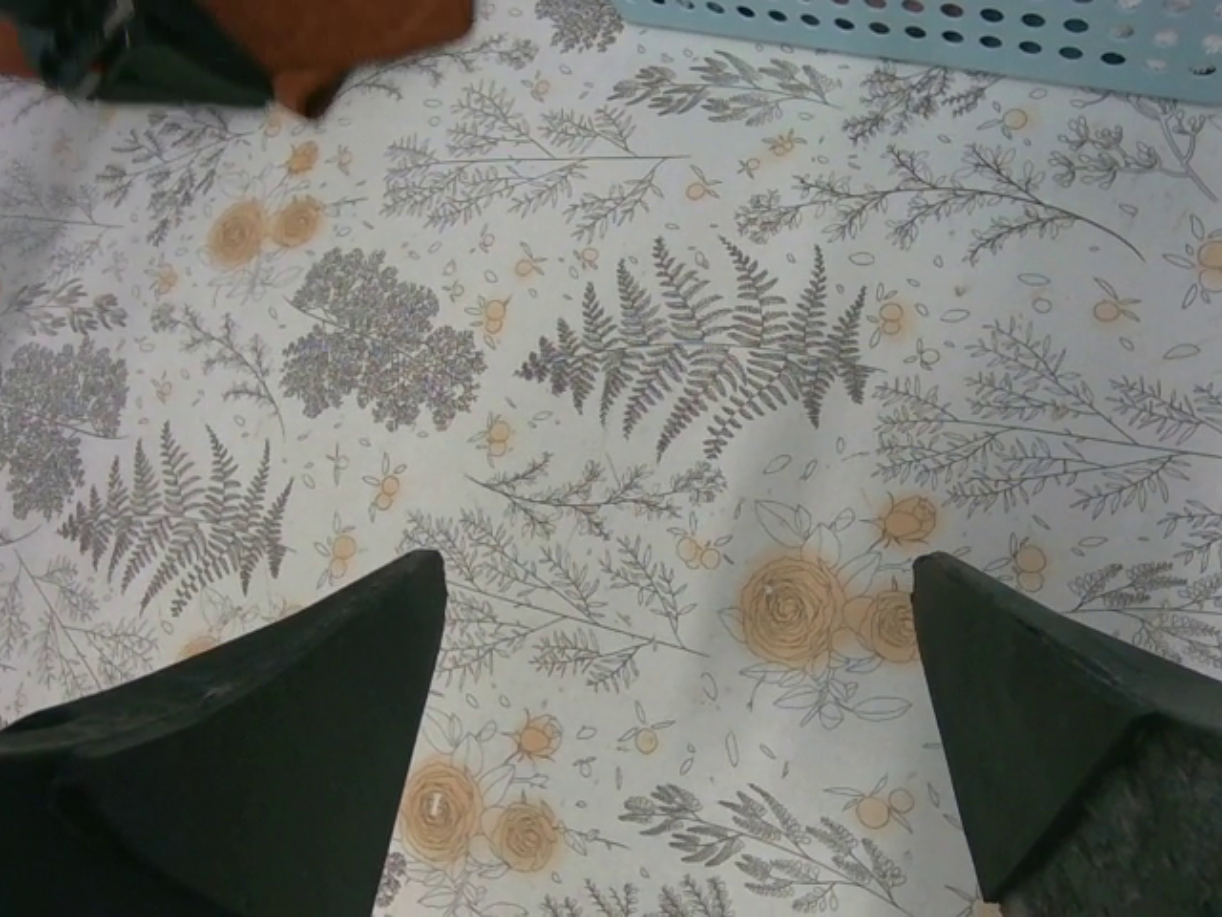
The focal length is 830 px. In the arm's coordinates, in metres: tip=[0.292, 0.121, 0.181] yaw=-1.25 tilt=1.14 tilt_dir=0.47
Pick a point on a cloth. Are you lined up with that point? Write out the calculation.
Cloth: pixel (682, 323)
Going straight down, the gripper lands at: (828, 618)
Error right in the picture ≈ -0.057 m
Error up in the picture ≈ 0.126 m
Picture right, in the arm's axes = (cos(yaw), sin(yaw)) = (cos(-1.25), sin(-1.25)) = (0.315, -0.949)
Picture up, in the arm's axes = (-sin(yaw), cos(yaw)) = (0.949, 0.315)
Move = error right × picture right + error up × picture up = -0.057 × (0.315, -0.949) + 0.126 × (0.949, 0.315) = (0.102, 0.094) m
Target = tip + move = (0.292, 0.121) + (0.102, 0.094) = (0.394, 0.215) m
Distance to move = √(0.102² + 0.094²) = 0.139 m
Lined up (within 0.02 m)? 0.139 ≥ 0.02, so no
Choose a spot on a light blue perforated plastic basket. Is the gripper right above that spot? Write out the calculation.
Light blue perforated plastic basket: pixel (1171, 48)
Going straight down, the gripper lands at: (828, 618)
Error right in the picture ≈ 0.136 m
Error up in the picture ≈ 0.196 m
Picture right, in the arm's axes = (cos(yaw), sin(yaw)) = (cos(-1.25), sin(-1.25)) = (0.315, -0.949)
Picture up, in the arm's axes = (-sin(yaw), cos(yaw)) = (0.949, 0.315)
Move = error right × picture right + error up × picture up = 0.136 × (0.315, -0.949) + 0.196 × (0.949, 0.315) = (0.229, -0.067) m
Target = tip + move = (0.292, 0.121) + (0.229, -0.067) = (0.521, 0.054) m
Distance to move = √(0.229² + (-0.067)²) = 0.239 m
Lined up (within 0.02 m)? 0.239 ≥ 0.02, so no
